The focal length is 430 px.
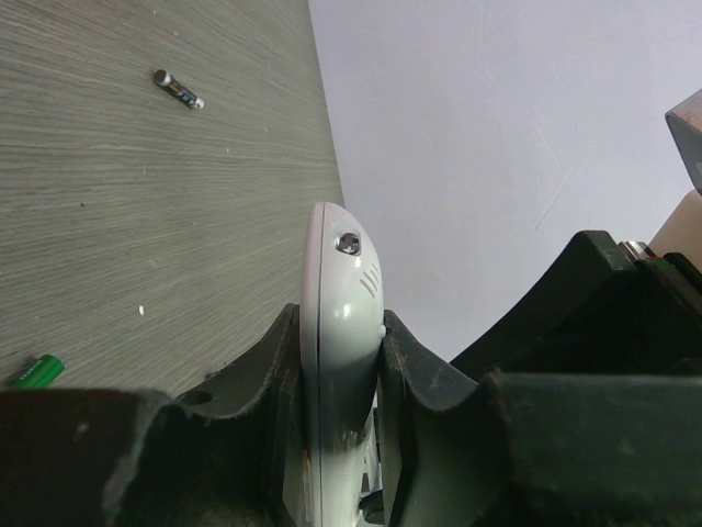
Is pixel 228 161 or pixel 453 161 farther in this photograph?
pixel 453 161

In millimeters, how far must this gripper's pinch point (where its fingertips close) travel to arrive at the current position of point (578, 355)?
86

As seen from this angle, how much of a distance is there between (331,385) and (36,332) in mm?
148

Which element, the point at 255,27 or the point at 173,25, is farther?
the point at 255,27

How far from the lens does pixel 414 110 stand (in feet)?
2.322

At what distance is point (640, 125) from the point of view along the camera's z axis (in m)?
0.653

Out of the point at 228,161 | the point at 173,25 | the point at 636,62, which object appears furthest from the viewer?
the point at 636,62

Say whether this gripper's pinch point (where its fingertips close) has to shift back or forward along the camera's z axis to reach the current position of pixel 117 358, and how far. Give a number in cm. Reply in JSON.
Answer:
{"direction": "forward", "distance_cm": 6.8}

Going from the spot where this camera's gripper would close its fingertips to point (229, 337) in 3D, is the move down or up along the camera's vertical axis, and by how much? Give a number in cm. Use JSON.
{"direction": "down", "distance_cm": 3.6}

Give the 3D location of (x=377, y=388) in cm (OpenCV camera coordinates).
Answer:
(0.7, 3.5, 12.5)

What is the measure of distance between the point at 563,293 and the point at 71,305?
0.678ft

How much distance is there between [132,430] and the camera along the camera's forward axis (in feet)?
0.109

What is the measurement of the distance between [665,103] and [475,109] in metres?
0.277

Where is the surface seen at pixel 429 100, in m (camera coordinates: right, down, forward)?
(0.126, -0.270, 0.700)

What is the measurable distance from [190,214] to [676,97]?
719 mm

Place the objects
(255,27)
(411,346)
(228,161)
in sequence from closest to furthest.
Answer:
(411,346)
(228,161)
(255,27)

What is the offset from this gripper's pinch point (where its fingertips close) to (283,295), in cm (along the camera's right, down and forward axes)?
(-6.5, 1.2, 28.2)

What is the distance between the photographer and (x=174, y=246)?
27.6 cm

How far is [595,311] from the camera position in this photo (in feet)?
0.459

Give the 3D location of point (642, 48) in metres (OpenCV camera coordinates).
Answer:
(0.430, -0.321, 0.631)

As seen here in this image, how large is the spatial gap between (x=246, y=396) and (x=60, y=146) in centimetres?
19.2

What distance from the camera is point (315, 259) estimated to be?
0.336 ft

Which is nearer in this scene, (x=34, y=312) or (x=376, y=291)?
(x=376, y=291)

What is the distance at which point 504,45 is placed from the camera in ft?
2.182

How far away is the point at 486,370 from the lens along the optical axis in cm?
15.7

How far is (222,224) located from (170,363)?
12.1 cm

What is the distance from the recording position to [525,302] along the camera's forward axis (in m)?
0.156
